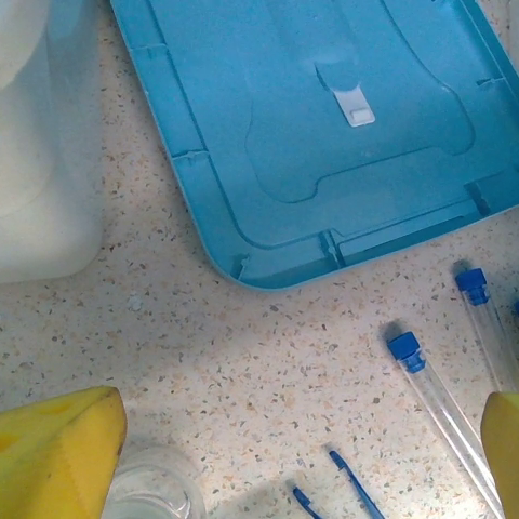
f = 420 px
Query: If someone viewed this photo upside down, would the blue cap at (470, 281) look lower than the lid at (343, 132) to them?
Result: No.
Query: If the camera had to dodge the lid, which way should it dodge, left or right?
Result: Left.
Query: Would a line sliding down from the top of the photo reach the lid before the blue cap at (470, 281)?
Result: Yes.
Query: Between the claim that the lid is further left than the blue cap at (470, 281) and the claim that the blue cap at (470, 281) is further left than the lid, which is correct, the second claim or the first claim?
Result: The first claim.
